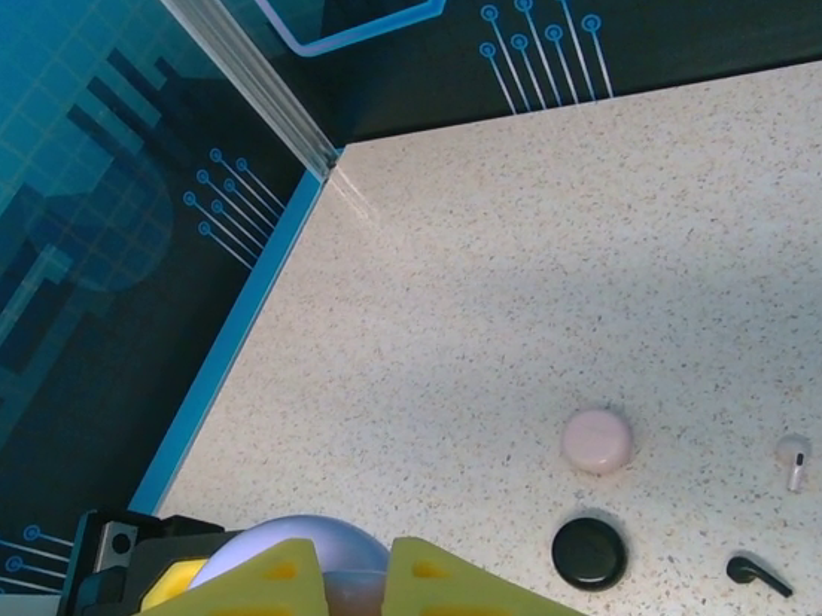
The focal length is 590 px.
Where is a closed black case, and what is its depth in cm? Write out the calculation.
Position in the image: (587, 554)
Edges: (557, 570), (622, 538)
Size in the image = sqrt((622 - 557)^2 + (570 - 538)^2) = 72 px
Actual size: about 4.8 cm
Distance from the camera = focal length * actual size / size in the image = 590 * 4.8 / 72 = 39.3 cm
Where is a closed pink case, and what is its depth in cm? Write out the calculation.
Position in the image: (597, 442)
Edges: (589, 473), (605, 410)
Size in the image = sqrt((605 - 589)^2 + (473 - 410)^2) = 65 px
Actual size: about 4.9 cm
Distance from the camera = focal length * actual size / size in the image = 590 * 4.9 / 65 = 44.5 cm
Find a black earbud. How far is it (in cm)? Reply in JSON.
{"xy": [758, 572], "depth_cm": 34.1}
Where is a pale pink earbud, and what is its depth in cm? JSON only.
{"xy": [792, 463], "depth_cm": 36.3}
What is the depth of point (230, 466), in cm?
66.0
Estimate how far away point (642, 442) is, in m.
0.425
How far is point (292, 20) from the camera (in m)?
0.707
